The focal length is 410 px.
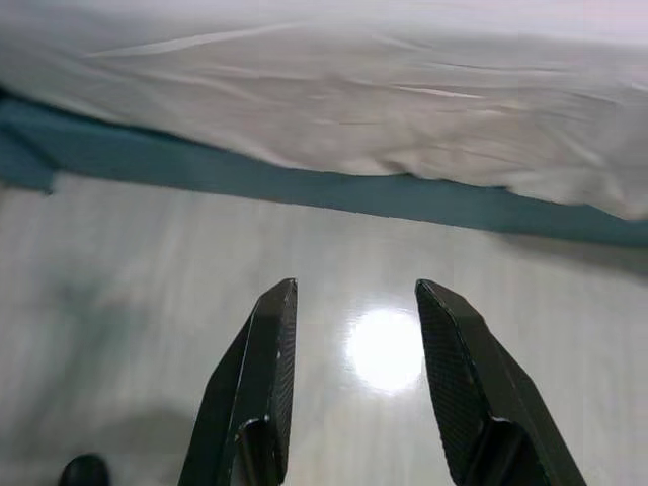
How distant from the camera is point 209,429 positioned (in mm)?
66

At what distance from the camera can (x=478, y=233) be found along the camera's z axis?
31.86 inches

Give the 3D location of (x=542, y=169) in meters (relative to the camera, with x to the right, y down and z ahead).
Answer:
(0.269, -0.088, 0.503)

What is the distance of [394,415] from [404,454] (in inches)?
2.34

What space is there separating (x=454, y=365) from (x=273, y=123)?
0.433m

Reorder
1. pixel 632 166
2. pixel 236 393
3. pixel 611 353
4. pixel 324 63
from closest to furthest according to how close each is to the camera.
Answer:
pixel 236 393
pixel 324 63
pixel 632 166
pixel 611 353

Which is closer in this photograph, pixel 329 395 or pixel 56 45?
pixel 56 45

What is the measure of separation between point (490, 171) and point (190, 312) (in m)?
0.524

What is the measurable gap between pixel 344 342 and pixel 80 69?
532 millimetres

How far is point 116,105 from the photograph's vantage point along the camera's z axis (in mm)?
492

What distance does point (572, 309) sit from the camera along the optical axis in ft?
2.641

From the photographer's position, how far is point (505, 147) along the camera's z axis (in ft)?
1.548

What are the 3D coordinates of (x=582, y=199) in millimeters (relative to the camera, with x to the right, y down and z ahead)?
(341, -55, 539)

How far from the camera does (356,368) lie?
2.277ft

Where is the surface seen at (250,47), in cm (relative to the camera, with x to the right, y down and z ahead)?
(-6.8, -18.3, 38.8)

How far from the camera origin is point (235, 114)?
47.0 cm

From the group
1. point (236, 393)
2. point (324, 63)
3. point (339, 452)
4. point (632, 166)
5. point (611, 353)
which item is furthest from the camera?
point (611, 353)

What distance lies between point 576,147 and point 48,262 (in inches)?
34.11

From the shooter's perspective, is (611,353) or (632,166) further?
(611,353)

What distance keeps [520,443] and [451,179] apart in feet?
1.741

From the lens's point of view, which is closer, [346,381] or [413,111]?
[413,111]

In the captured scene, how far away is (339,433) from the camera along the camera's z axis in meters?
0.668

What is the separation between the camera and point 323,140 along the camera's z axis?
494 mm
